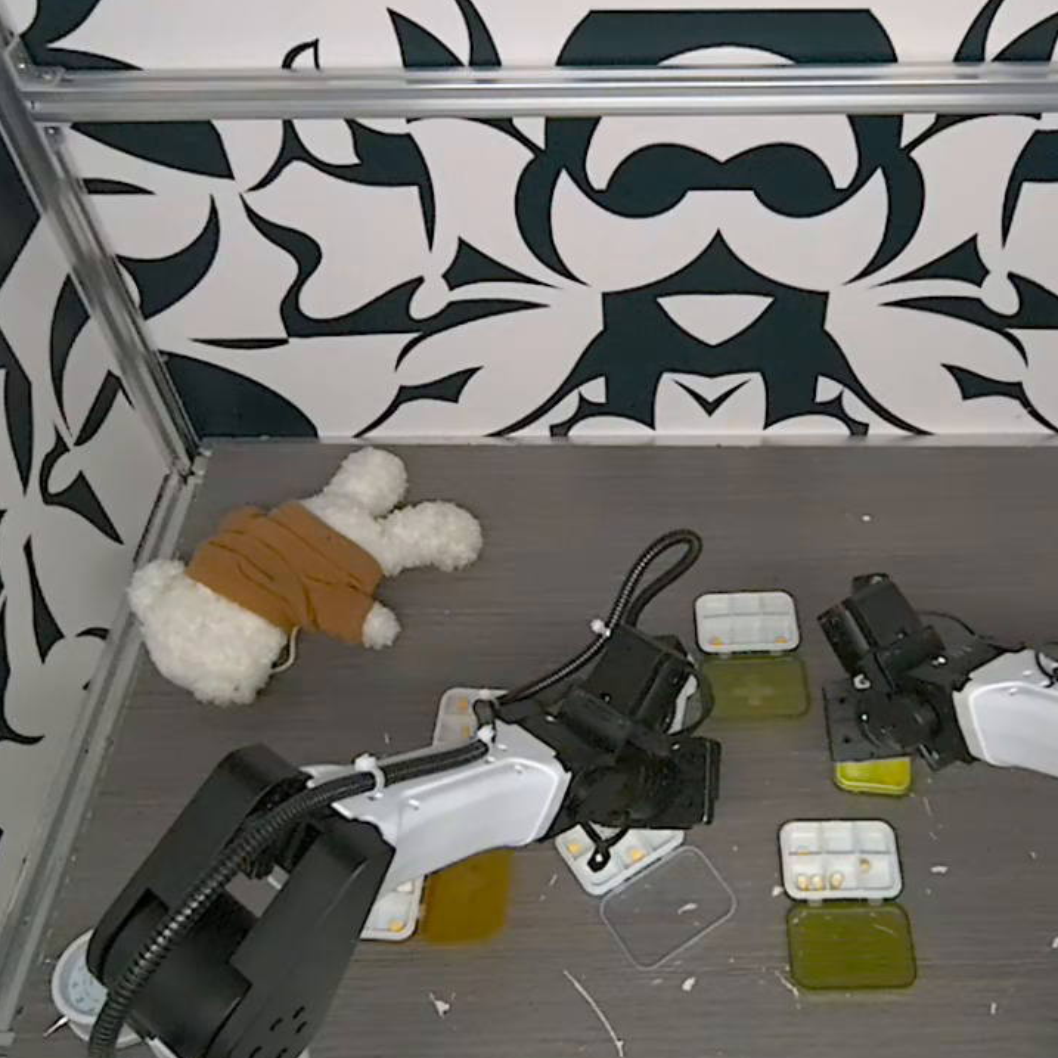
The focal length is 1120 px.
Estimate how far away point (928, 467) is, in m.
1.257
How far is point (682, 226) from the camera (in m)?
1.068
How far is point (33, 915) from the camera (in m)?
0.929
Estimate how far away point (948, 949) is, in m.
0.890
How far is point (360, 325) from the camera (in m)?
1.140
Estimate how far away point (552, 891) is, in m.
0.916
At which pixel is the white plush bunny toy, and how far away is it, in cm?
(219, 624), 97.6 cm
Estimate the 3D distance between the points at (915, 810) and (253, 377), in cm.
81.8
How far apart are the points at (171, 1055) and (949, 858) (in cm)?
64.8
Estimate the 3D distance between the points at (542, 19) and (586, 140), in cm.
11.6
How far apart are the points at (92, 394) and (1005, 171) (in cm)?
90.8
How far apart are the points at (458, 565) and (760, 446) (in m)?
0.370
